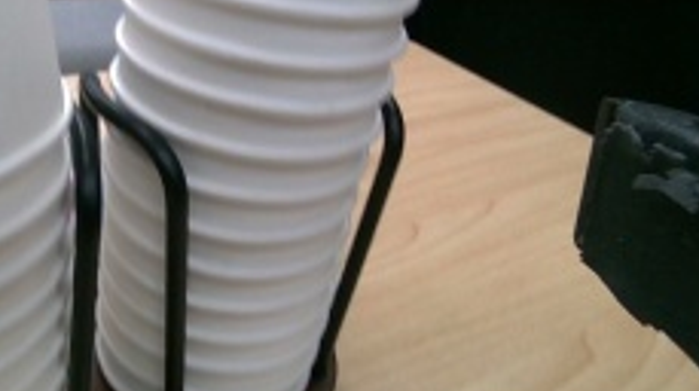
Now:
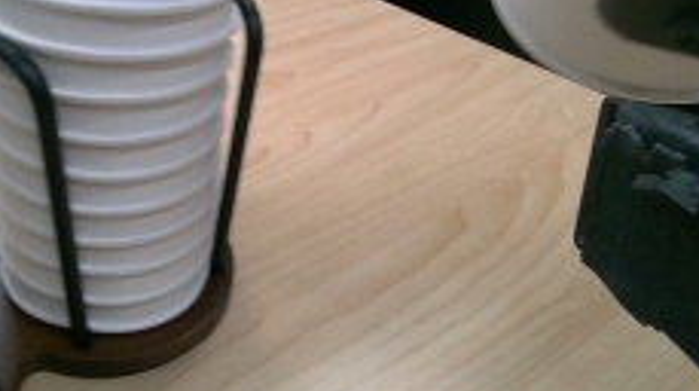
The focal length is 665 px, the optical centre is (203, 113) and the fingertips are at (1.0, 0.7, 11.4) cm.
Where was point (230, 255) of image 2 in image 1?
[334, 357]
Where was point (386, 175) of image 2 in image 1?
[500, 284]
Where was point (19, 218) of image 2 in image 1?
[133, 304]
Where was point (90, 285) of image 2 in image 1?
[190, 375]
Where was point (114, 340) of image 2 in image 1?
out of view
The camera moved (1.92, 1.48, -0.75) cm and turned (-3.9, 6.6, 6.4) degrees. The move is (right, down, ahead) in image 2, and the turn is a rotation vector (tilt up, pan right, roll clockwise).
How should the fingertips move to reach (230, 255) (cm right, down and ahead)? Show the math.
Same point in image 1: (334, 357)
Lens distortion: small
With the camera's turn undone = (334, 357) rotated by (3.9, -6.6, -6.4) degrees = (277, 292)
Parallax in x = 277 - 230 = 47 px
Pixels from centre = 277 - 203 = 74 px
Depth = (focal length · move right - pixels from centre · move ahead) / parallax = (665 · 1.92 - 74 · (-0.75)) / 47 = (1276.8 - (-55.5)) / 47 = 1332.3 / 47 = 28.3 cm
Right of the camera = (x - centre x) · depth / focal length = (230 - 203) · 28.3 / 665 = 1.1 cm
Down from the camera = (y - centre y) · depth / focal length = (255 - 113) · 28.3 / 665 = 6.0 cm
Offset = (right, down, depth) - fingertips = (1.1, 6.0, 28.3) - (1.0, 0.7, 11.4) = (0.1, 5.3, 16.9) cm
Would the fingertips close on that exact spot? no
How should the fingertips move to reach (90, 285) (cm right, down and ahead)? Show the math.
Same point in image 1: (190, 375)
Lens distortion: small
With the camera's turn undone = (190, 375) rotated by (3.9, -6.6, -6.4) degrees = (141, 330)
Parallax in x = 141 - 90 = 51 px
Pixels from centre = 141 - 203 = -62 px
Depth = (focal length · move right - pixels from centre · move ahead) / parallax = (665 · 1.92 - (-62) · (-0.75)) / 51 = (1276.8 - 46.5) / 51 = 1230.3 / 51 = 24.1 cm
Right of the camera = (x - centre x) · depth / focal length = (90 - 203) · 24.1 / 665 = -4.1 cm
Down from the camera = (y - centre y) · depth / focal length = (285 - 113) · 24.1 / 665 = 6.2 cm
Offset = (right, down, depth) - fingertips = (-4.1, 6.2, 24.1) - (1.0, 0.7, 11.4) = (-5.1, 5.5, 12.7) cm
Would the fingertips close on that exact spot? no
